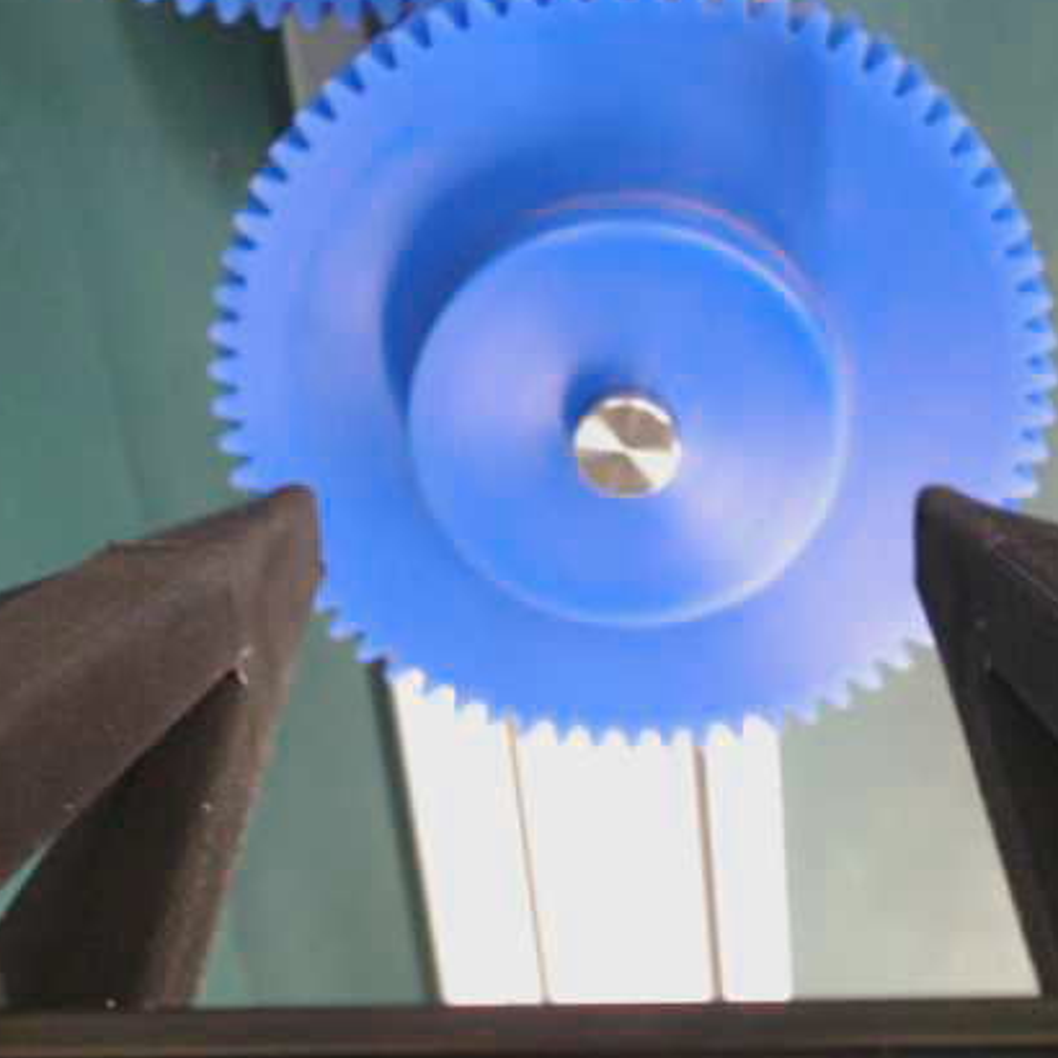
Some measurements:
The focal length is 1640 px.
Estimate the shaft's real width, not how big it looks in the image.
12 mm
how far apart the shaft at (630, 447) and the small gear at (636, 349)
11 mm
Report the depth value at the small gear.
184 mm
